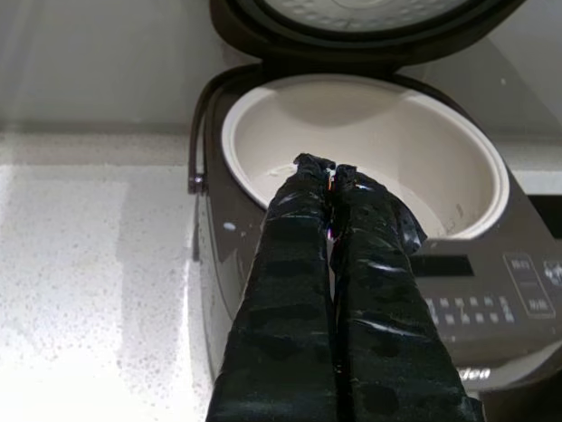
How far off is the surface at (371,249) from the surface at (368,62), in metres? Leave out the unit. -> 0.496
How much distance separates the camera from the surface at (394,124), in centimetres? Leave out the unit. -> 57.5
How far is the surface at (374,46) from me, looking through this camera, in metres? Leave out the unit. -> 0.553
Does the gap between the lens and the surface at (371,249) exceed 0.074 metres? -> yes
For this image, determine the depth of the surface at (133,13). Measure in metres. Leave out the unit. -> 0.595
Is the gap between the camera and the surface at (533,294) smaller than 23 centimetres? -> no
